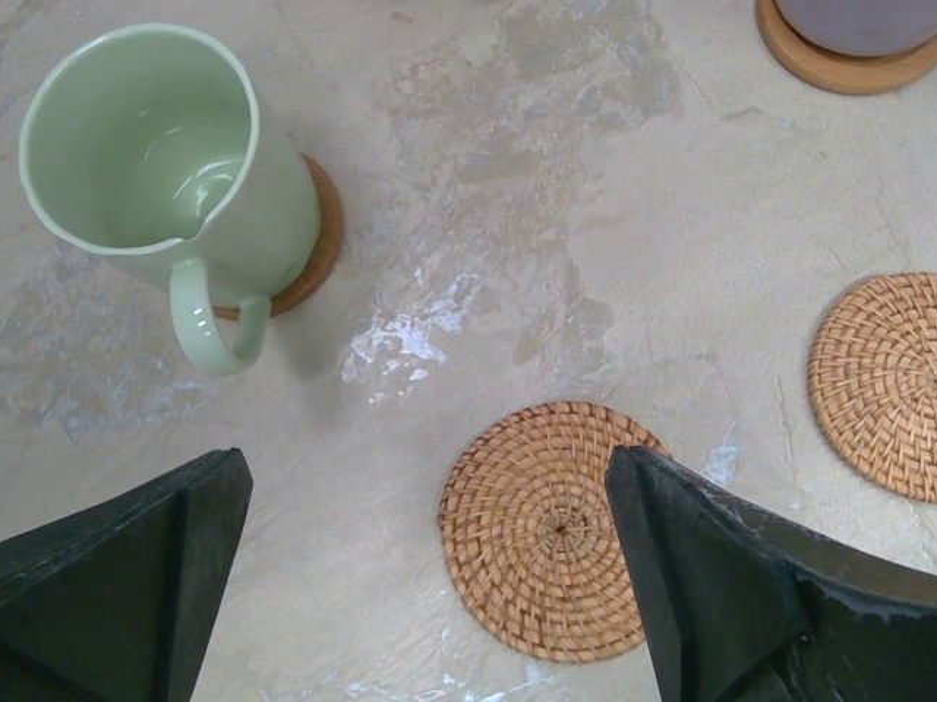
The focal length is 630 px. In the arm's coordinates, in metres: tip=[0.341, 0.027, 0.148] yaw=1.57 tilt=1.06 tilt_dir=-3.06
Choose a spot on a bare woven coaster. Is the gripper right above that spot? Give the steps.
Bare woven coaster: at (934, 366)
Where the gripper would land: (482, 479)
Gap right in the picture ≈ 0.189 m
Gap up in the picture ≈ 0.046 m
Picture right, in the arm's axes = (cos(yaw), sin(yaw)) = (cos(1.57), sin(1.57)) = (0.001, 1.000)
Picture up, in the arm's axes = (-sin(yaw), cos(yaw)) = (-1.000, 0.001)
Move = gap right × picture right + gap up × picture up = 0.189 × (0.001, 1.000) + 0.046 × (-1.000, 0.001) = (-0.046, 0.189) m
Target = tip + move = (0.341, 0.027) + (-0.046, 0.189) = (0.295, 0.216) m
Distance to move = √((-0.046)² + 0.189²) = 0.195 m
Lined up (within 0.02 m)? 0.195 ≥ 0.02, so no
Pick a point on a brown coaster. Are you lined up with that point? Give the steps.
Brown coaster: at (844, 73)
Where the gripper would land: (482, 479)
Gap right in the picture ≈ 0.167 m
Gap up in the picture ≈ 0.182 m
Picture right, in the arm's axes = (cos(yaw), sin(yaw)) = (cos(1.57), sin(1.57)) = (0.001, 1.000)
Picture up, in the arm's axes = (-sin(yaw), cos(yaw)) = (-1.000, 0.001)
Move = gap right × picture right + gap up × picture up = 0.167 × (0.001, 1.000) + 0.182 × (-1.000, 0.001) = (-0.182, 0.167) m
Target = tip + move = (0.341, 0.027) + (-0.182, 0.167) = (0.159, 0.194) m
Distance to move = √((-0.182)² + 0.167²) = 0.247 m
Lined up (within 0.02 m)? 0.247 ≥ 0.02, so no
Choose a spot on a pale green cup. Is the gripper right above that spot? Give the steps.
Pale green cup: at (163, 168)
Where the gripper would land: (482, 479)
Gap right in the picture ≈ -0.137 m
Gap up in the picture ≈ 0.132 m
Picture right, in the arm's axes = (cos(yaw), sin(yaw)) = (cos(1.57), sin(1.57)) = (0.001, 1.000)
Picture up, in the arm's axes = (-sin(yaw), cos(yaw)) = (-1.000, 0.001)
Move = gap right × picture right + gap up × picture up = -0.137 × (0.001, 1.000) + 0.132 × (-1.000, 0.001) = (-0.132, -0.137) m
Target = tip + move = (0.341, 0.027) + (-0.132, -0.137) = (0.209, -0.110) m
Distance to move = √((-0.132)² + (-0.137)²) = 0.190 m
Lined up (within 0.02 m)? 0.190 ≥ 0.02, so no
